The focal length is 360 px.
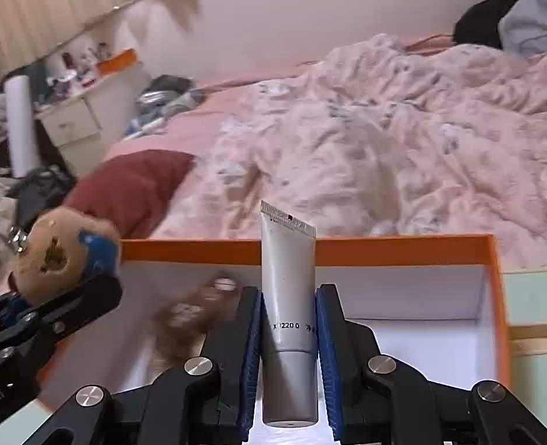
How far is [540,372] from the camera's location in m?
0.134

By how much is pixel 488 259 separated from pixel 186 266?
17.5 centimetres

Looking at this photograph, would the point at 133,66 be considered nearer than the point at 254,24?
No

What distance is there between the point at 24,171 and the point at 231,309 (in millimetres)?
1775

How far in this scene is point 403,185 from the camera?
0.591 m

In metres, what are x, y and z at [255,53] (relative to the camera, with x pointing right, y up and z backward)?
(-0.082, 0.702, -1.375)

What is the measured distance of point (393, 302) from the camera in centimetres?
17.9

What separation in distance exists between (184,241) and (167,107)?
1399 mm

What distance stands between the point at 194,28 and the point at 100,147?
2.166ft

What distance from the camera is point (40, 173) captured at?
1.517m

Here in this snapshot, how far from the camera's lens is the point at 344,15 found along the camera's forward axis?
115.7 centimetres

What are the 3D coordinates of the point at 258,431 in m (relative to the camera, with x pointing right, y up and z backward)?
(-0.009, -0.112, -0.169)

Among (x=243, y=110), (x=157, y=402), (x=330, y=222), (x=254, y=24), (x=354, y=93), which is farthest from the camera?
(x=254, y=24)

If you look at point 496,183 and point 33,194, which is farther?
point 33,194

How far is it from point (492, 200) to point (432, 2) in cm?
92.4

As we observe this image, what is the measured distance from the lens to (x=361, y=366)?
0.081 m

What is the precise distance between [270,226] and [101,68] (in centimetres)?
162.1

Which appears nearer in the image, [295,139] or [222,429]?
[222,429]

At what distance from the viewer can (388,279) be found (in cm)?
17.0

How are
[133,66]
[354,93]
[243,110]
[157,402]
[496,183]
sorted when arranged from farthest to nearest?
[133,66], [243,110], [354,93], [496,183], [157,402]

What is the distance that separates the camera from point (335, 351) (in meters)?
0.086

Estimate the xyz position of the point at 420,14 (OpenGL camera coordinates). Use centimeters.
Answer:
(52.6, 74.9, -105.4)

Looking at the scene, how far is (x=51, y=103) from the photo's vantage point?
1.427m
